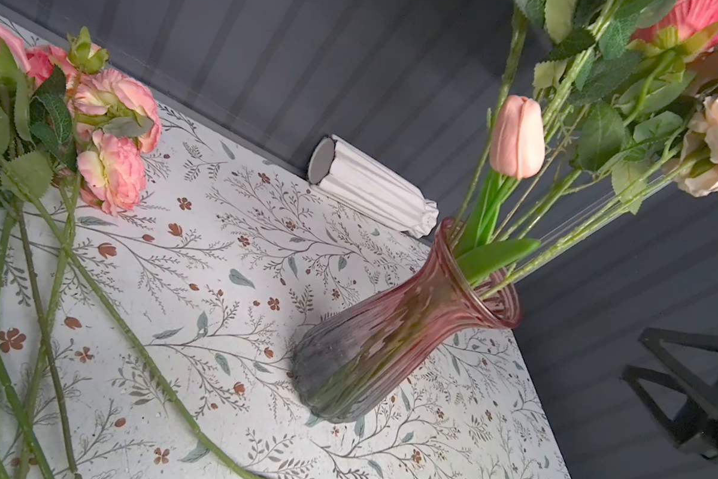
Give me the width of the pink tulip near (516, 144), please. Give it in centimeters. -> 3.1 cm
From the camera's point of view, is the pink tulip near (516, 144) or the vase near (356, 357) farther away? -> The vase
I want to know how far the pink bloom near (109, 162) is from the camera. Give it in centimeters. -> 35.3 cm
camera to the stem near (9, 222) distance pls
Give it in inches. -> 12.1 in
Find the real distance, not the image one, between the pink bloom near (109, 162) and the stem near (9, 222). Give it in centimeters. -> 8.8 cm
